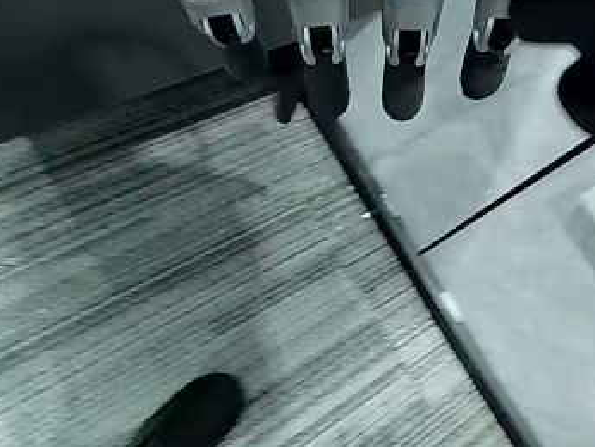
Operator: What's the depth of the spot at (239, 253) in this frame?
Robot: Around 26.6 inches
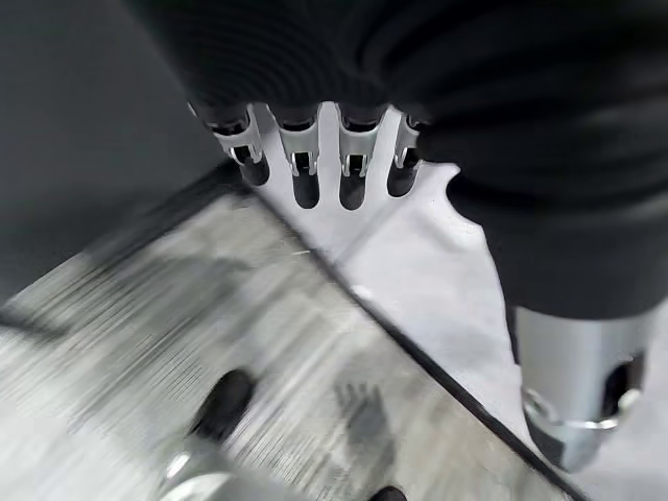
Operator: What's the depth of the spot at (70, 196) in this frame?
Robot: Around 10.0 inches
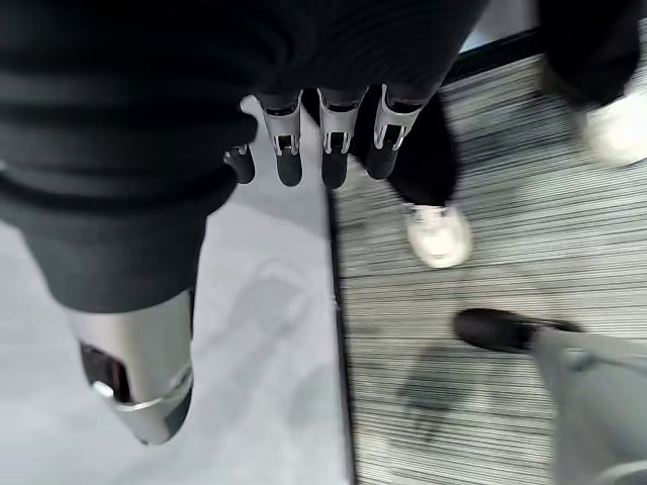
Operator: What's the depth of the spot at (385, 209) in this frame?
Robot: Around 25.4 inches
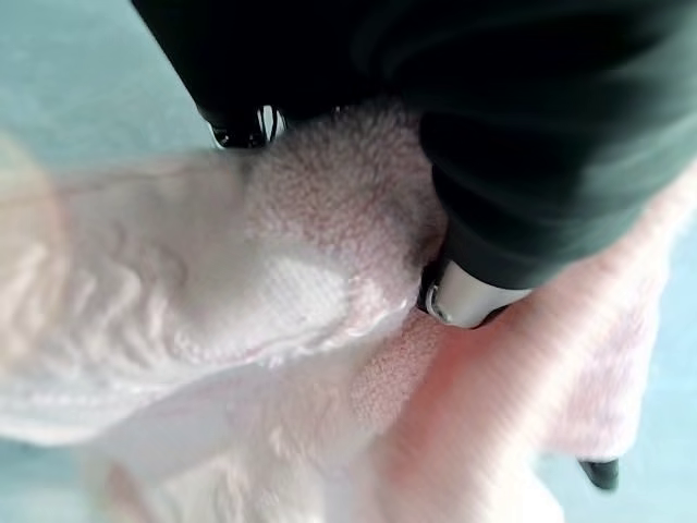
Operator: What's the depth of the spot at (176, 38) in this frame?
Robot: Around 2.6 inches
